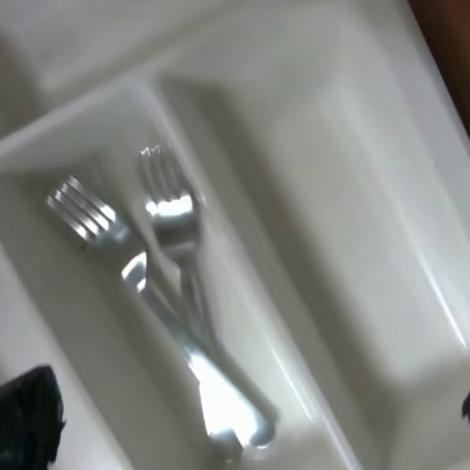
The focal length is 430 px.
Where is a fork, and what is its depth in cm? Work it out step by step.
Location: (234, 417)
Opposite edges: (65, 181), (252, 445)
Size in pixels = √((252 − 65)² + (445 − 181)²) = 324 px
Real size ≈ 19.6 cm
Distance from the camera = focal length × real size ÷ size in pixels = 430 × 19.6 ÷ 324 = 26.0 cm
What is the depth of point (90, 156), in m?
0.243
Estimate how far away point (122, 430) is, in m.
0.219
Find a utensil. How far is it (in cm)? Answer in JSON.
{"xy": [172, 208], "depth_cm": 25.1}
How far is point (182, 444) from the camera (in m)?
0.250
